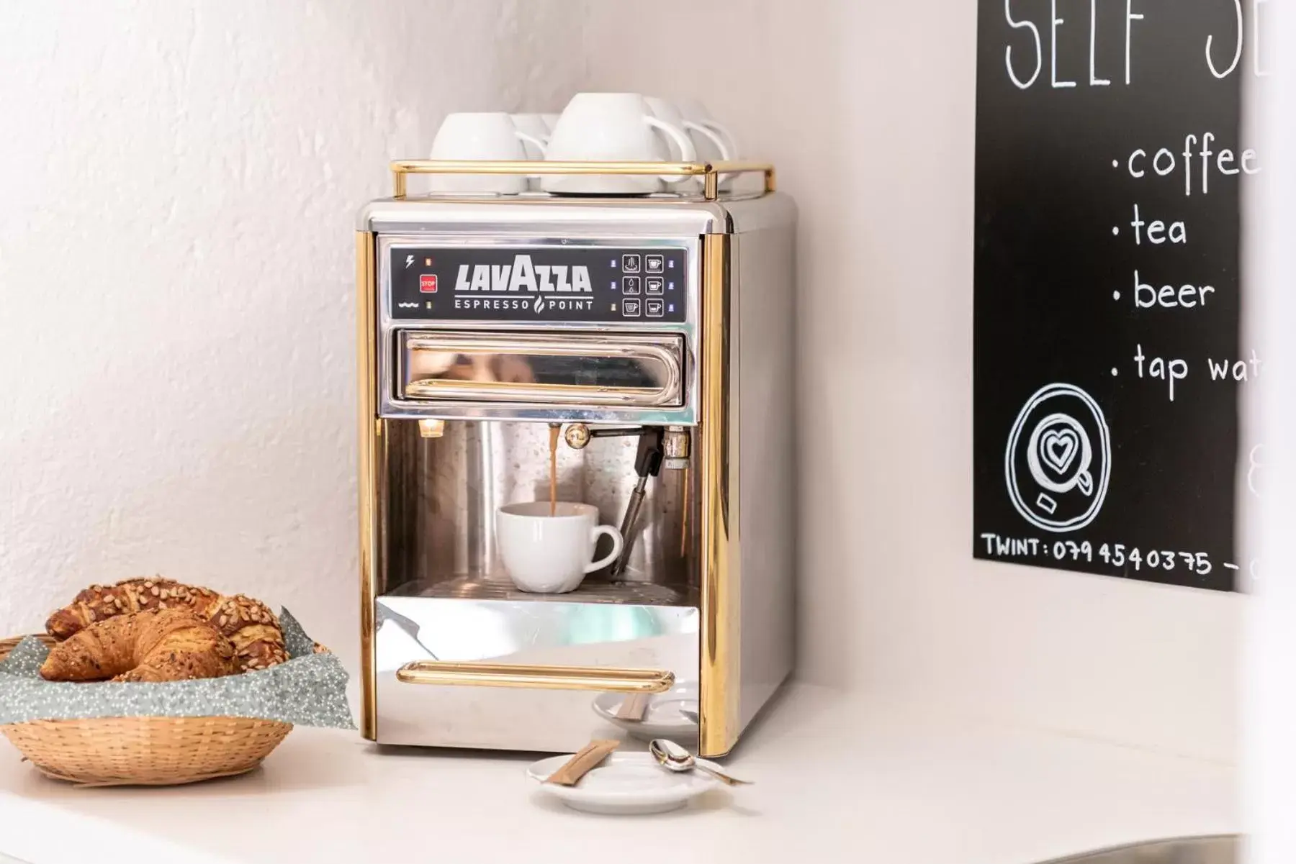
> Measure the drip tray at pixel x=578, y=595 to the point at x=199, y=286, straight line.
0.35 meters
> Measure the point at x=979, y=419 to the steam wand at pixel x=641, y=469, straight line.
0.24 meters
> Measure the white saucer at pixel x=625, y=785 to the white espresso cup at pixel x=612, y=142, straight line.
0.40 meters
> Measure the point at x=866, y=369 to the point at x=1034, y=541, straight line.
0.18 meters
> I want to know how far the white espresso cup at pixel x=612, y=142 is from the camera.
1.40 meters
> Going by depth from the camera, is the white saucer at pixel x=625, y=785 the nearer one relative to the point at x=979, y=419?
yes
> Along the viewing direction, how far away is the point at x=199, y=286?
1.51 meters
